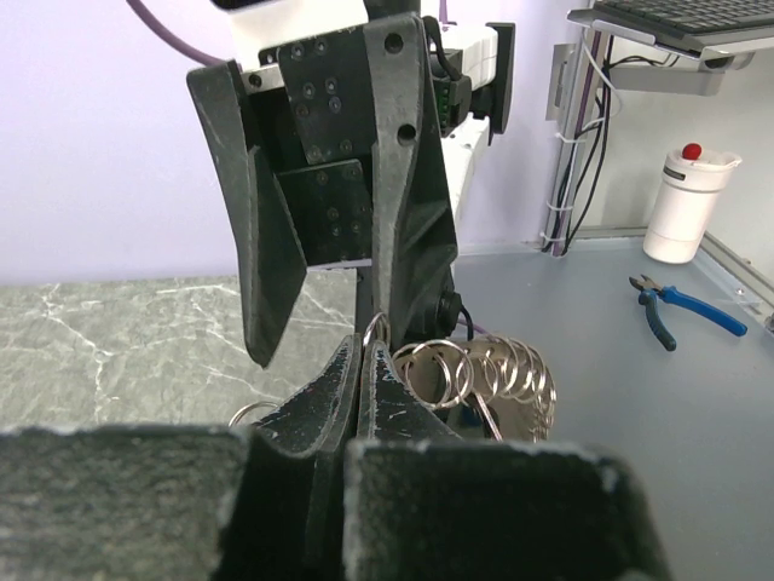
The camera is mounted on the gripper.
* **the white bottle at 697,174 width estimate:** 8 centimetres
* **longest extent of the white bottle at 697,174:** 17 centimetres
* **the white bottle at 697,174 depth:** 66 centimetres
